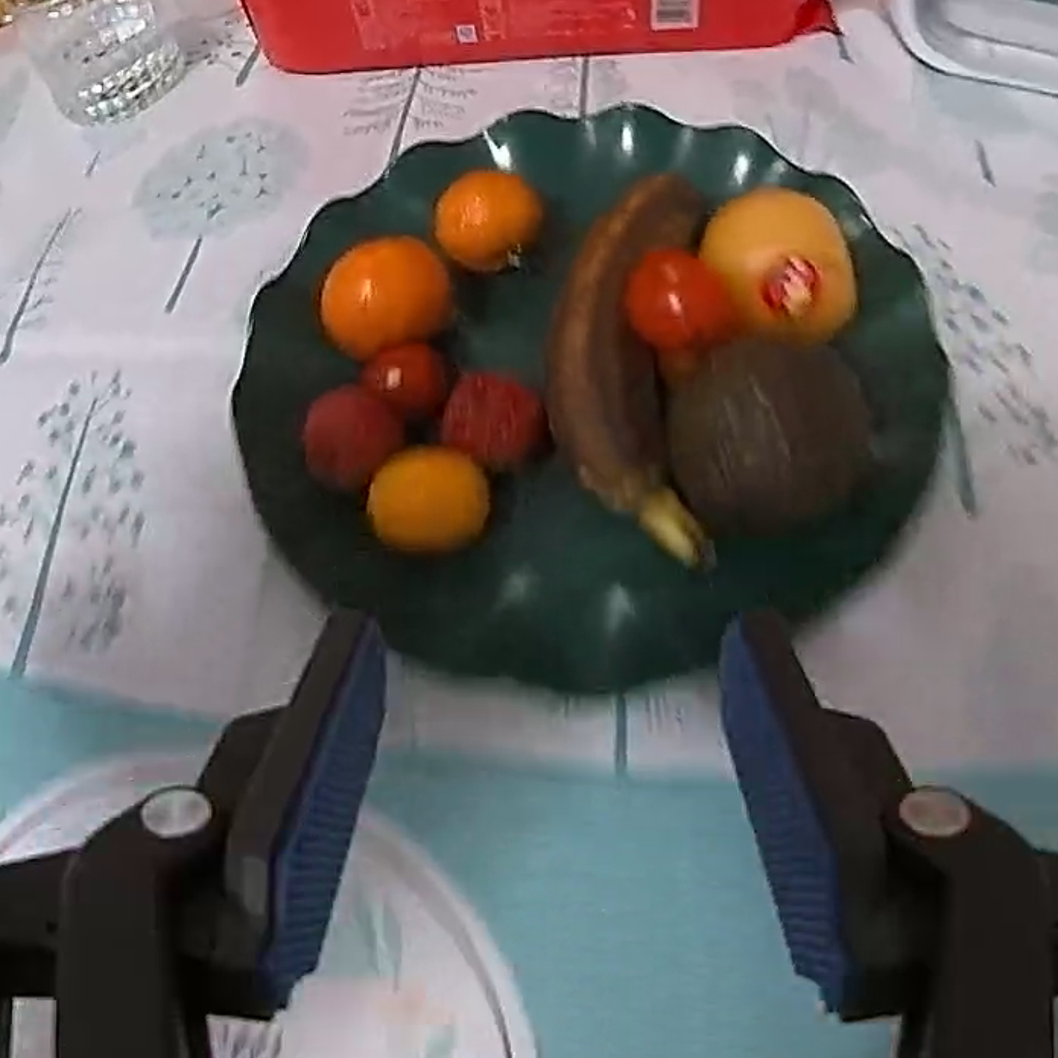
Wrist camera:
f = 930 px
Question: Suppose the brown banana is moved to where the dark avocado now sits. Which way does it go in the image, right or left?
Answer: right

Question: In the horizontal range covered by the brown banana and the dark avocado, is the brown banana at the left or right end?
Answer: left

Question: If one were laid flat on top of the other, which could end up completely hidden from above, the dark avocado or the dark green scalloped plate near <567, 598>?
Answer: the dark avocado

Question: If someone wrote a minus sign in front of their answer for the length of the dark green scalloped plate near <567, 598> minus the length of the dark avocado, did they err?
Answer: yes

